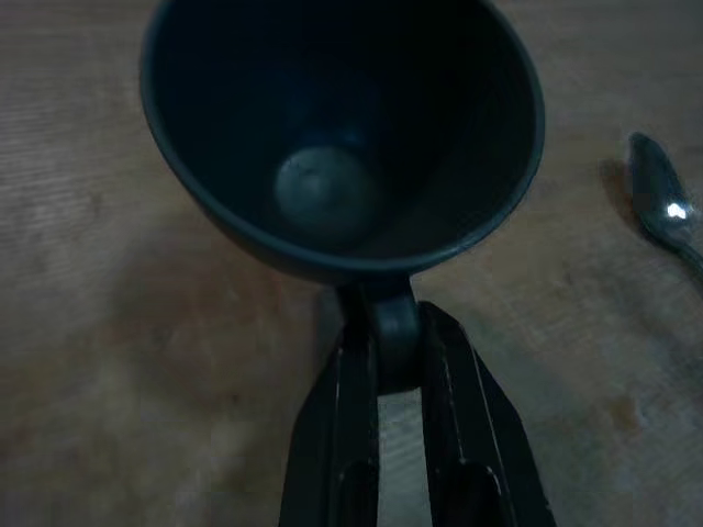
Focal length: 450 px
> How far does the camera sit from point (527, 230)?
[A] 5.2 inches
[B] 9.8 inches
[B]
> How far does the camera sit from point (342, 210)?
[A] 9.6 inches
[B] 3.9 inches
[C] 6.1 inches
[C]
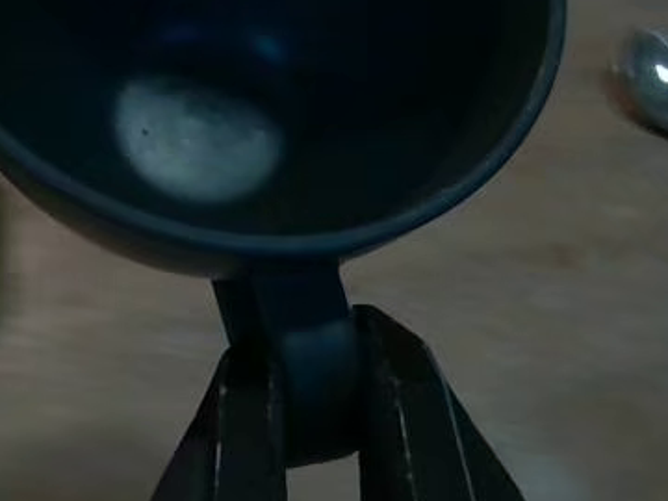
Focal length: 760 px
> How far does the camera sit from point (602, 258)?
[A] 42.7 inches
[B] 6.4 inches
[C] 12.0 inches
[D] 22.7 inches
[C]
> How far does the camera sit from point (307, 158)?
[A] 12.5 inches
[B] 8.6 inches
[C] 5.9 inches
[C]
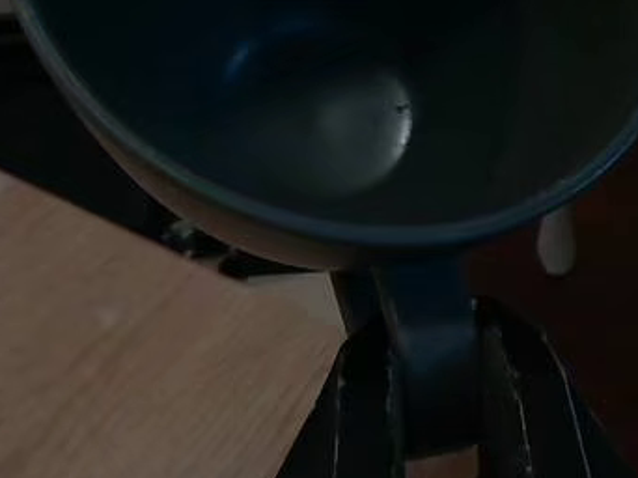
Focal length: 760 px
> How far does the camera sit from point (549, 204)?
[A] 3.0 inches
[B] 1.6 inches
[A]
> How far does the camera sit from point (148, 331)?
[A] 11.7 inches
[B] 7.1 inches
[A]
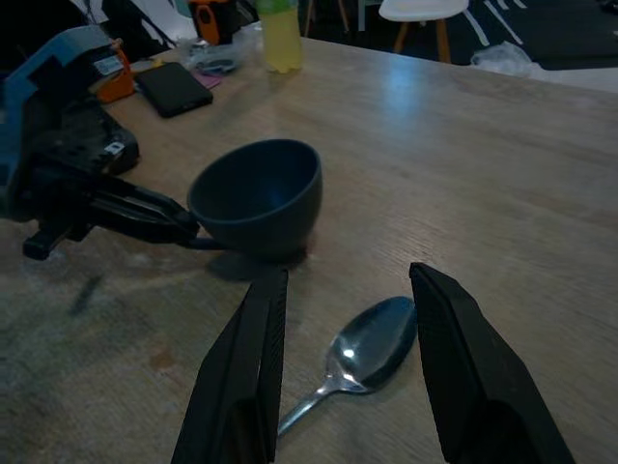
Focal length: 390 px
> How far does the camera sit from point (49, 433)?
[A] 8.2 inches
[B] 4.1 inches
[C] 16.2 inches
[A]
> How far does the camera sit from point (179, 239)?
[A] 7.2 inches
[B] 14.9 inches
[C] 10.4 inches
[C]
